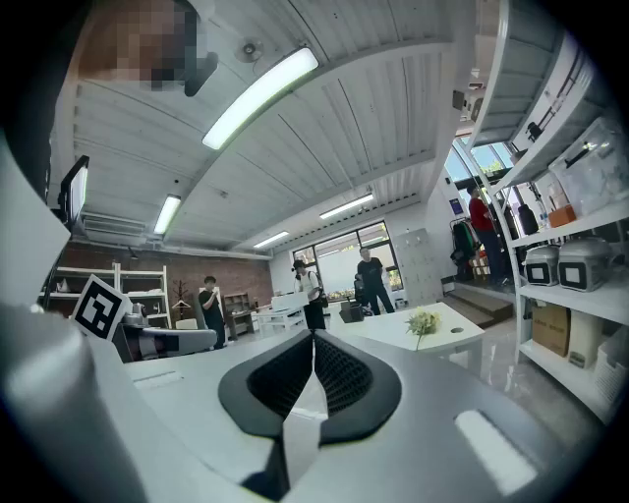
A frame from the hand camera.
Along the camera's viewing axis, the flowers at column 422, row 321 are 0.55 meters out.
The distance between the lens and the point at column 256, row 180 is 2.12 meters.
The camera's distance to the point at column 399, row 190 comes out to 3.26 meters.
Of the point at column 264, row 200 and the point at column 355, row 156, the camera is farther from the point at column 264, row 200.
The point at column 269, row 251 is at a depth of 5.35 meters.
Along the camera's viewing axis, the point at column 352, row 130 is 1.55 meters out.
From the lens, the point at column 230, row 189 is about 2.12 meters away.
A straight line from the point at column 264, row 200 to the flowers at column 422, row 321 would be 2.94 meters long.
